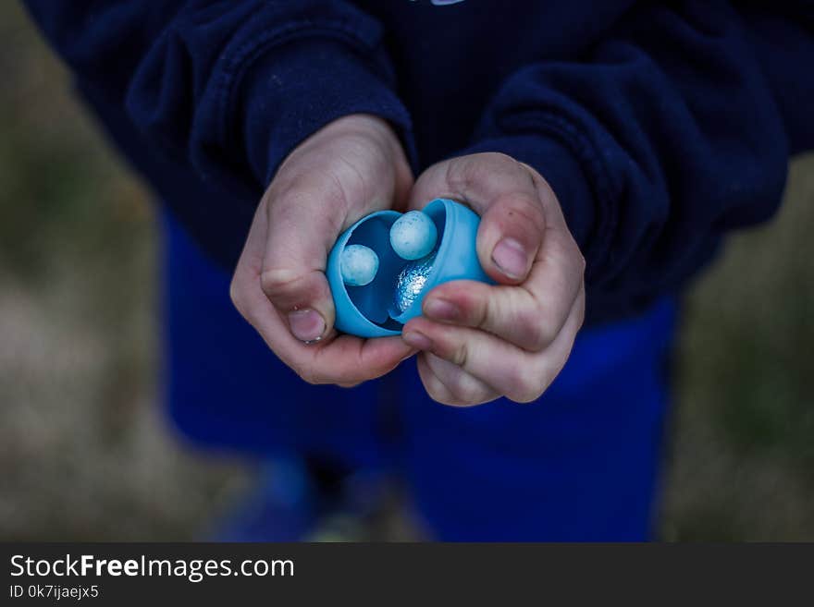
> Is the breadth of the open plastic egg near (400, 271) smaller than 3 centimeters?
no
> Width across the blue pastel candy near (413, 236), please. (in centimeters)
Something like 2.0 centimeters.
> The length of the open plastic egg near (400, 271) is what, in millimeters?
It's 71 millimeters long.
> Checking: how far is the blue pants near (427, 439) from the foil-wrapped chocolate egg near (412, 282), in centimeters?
~28.8 centimeters
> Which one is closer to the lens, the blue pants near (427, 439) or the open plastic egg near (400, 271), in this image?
The open plastic egg is closer to the camera.
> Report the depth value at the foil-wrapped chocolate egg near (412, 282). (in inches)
Looks like 21.7 inches.
